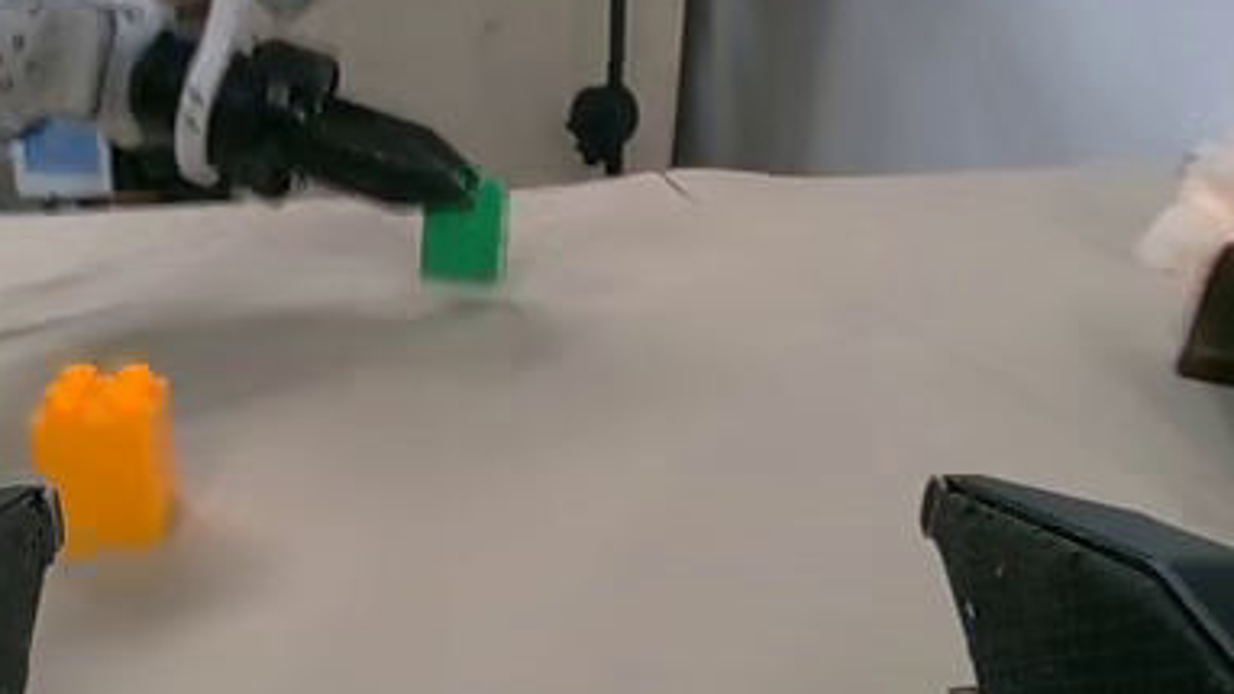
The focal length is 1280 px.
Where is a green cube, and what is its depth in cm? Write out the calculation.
Position in the image: (463, 237)
Endpoints: (425, 229), (506, 233)
Size in pixels = sqrt((506 - 425)^2 + (233 - 229)^2) = 81 px
Physical size ≈ 3.4 cm
Distance = focal length * physical size / size in pixels = 1280 * 3.4 / 81 = 53.7 cm
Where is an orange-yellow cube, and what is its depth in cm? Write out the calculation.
Position in the image: (104, 424)
Endpoints: (98, 371), (106, 545)
Size in pixels = sqrt((106 - 98)^2 + (545 - 371)^2) = 174 px
Physical size ≈ 4.7 cm
Distance = focal length * physical size / size in pixels = 1280 * 4.7 / 174 = 34.6 cm
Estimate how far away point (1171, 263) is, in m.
0.595
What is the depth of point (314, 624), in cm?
30.8
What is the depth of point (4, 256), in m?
0.577
